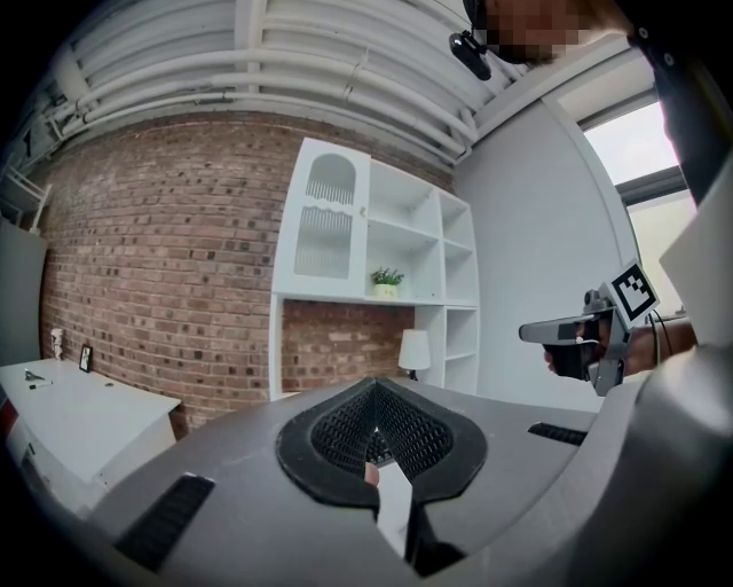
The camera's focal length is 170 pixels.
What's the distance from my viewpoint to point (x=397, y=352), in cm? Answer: 99.1 centimeters
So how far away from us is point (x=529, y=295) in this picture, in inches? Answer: 33.5 inches
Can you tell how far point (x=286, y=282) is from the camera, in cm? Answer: 49.7 centimeters
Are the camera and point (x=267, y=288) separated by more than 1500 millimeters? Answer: no
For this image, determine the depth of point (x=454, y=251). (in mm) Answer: 928 millimeters
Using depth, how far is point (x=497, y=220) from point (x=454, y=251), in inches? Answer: 21.6 inches
